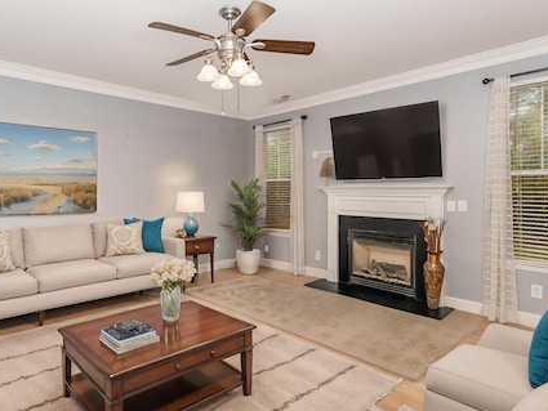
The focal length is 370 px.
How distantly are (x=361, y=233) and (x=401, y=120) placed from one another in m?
1.52

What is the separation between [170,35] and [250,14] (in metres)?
1.26

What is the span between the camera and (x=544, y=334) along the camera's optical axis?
186 cm

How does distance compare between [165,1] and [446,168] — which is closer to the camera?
[165,1]

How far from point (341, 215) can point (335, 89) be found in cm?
173

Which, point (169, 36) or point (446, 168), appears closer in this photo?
point (169, 36)

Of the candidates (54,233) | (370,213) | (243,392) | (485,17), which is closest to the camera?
(243,392)

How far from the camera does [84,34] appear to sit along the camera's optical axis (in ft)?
10.0

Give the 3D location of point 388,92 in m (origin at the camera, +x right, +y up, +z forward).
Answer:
(1.40, 1.42, 4.80)

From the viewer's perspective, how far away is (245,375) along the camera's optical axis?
2.41 meters

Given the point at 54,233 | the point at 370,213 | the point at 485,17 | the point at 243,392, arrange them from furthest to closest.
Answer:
the point at 370,213 → the point at 54,233 → the point at 485,17 → the point at 243,392

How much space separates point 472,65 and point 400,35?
1.19m

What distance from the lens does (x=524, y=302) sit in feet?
13.1

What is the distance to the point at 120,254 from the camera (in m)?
4.36

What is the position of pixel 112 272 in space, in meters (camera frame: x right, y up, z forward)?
(-1.74, -0.72, 3.89)

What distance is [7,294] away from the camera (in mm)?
3178

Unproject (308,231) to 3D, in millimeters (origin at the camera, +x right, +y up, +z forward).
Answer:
(497, -379, 5773)

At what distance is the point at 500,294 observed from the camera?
13.2 feet

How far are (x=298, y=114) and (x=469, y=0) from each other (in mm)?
3086

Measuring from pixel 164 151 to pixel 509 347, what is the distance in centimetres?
445

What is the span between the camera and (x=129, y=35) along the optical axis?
312 cm

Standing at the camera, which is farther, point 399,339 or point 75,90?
point 75,90

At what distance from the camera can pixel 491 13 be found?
3113 millimetres
